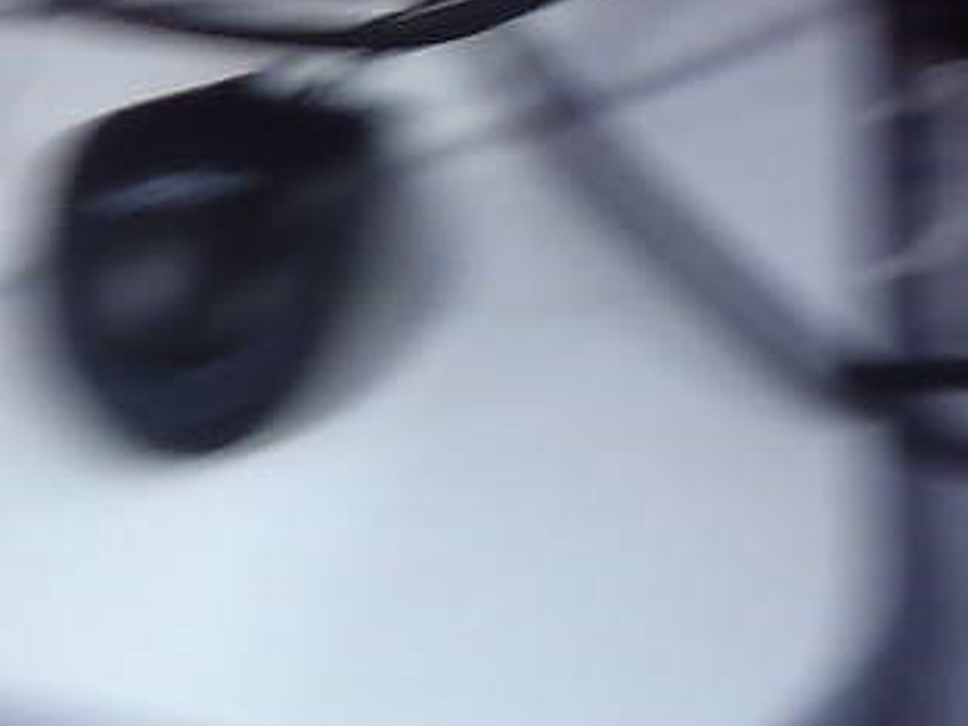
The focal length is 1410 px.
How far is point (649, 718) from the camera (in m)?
0.190
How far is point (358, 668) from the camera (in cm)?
19.9
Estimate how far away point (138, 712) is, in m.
0.196
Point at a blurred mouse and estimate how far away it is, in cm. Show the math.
Position in the image: (209, 265)
Opposite edges: (54, 212), (345, 309)
Size in the image = sqrt((345 - 54)^2 + (309 - 212)^2) = 307 px
Physical size ≈ 5.2 cm
Distance = focal length * physical size / size in the image = 1410 * 5.2 / 307 = 23.9 cm
